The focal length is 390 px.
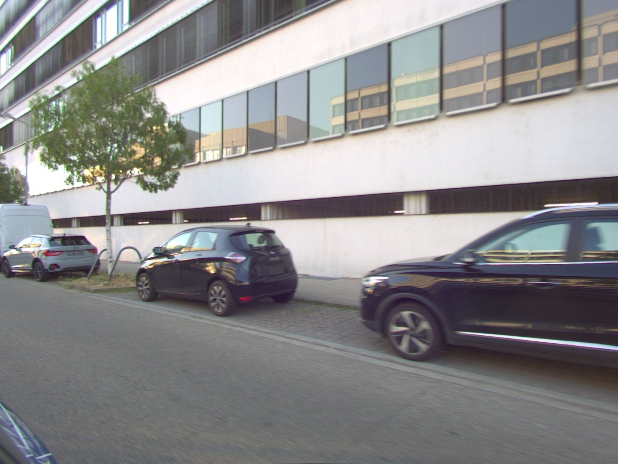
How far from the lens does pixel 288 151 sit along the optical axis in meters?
12.4

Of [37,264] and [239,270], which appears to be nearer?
[239,270]

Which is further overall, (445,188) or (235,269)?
(445,188)

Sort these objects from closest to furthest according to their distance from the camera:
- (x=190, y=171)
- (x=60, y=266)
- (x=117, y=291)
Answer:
1. (x=117, y=291)
2. (x=60, y=266)
3. (x=190, y=171)

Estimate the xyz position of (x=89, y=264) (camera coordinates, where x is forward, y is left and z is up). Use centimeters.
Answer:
(1264, 709, -102)

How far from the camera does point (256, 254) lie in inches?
262

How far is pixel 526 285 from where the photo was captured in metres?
3.49

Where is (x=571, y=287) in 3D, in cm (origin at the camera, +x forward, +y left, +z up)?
(335, -232, -48)

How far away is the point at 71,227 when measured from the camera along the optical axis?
78.3 ft

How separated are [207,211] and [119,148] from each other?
20.8 feet

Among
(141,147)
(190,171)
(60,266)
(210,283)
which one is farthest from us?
(190,171)

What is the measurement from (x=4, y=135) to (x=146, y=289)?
33.0 metres

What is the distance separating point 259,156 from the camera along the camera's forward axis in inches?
522

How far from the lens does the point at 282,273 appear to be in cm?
692

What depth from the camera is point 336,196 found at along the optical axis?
1121 cm

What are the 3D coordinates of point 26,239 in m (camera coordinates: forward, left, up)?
(12.94, 9.31, -0.22)

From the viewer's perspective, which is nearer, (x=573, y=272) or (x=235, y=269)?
(x=573, y=272)

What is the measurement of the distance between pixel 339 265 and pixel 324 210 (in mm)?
4839

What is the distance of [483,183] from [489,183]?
12cm

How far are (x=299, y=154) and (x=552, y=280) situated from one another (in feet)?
31.3

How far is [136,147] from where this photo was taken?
41.4ft

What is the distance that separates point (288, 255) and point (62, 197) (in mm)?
22932

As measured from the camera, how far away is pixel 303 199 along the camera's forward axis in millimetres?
11965
